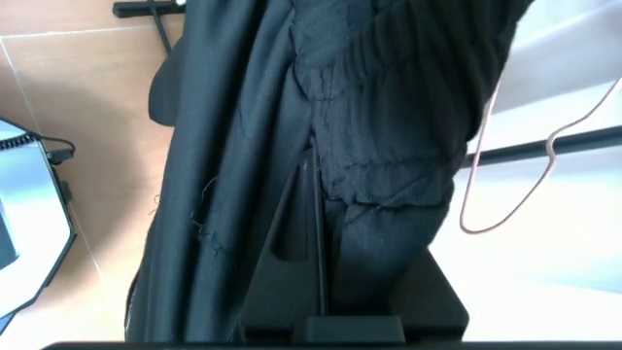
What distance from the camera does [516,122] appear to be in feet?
1.994

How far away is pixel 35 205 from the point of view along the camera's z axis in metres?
0.682

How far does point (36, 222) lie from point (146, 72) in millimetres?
554

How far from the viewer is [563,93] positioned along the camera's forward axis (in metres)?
0.525

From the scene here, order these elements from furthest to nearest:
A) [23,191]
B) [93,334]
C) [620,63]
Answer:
1. [93,334]
2. [23,191]
3. [620,63]

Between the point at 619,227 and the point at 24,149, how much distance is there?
3.809 feet

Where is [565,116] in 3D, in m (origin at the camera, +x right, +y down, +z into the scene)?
(0.443, -0.105, 0.535)

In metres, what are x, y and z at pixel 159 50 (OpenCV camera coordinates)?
(-0.498, -0.424, 1.041)

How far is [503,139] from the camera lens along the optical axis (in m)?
0.639

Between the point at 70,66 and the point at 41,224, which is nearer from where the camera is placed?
the point at 41,224

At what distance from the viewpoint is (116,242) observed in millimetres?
924

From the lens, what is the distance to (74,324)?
0.854 meters

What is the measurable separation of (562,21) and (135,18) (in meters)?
1.126

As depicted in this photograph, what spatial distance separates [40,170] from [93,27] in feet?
1.702

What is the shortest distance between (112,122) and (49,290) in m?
0.494

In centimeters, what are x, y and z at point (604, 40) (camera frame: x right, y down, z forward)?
(43.2, -20.0, 45.3)

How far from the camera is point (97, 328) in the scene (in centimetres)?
87.8

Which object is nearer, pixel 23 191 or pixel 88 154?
pixel 23 191

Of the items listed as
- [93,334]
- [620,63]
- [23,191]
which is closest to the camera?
[620,63]

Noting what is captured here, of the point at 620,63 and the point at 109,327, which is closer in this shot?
the point at 620,63

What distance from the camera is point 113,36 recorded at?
97.1cm

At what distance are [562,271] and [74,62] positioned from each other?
135.0cm

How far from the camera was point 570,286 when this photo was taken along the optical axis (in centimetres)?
62.8
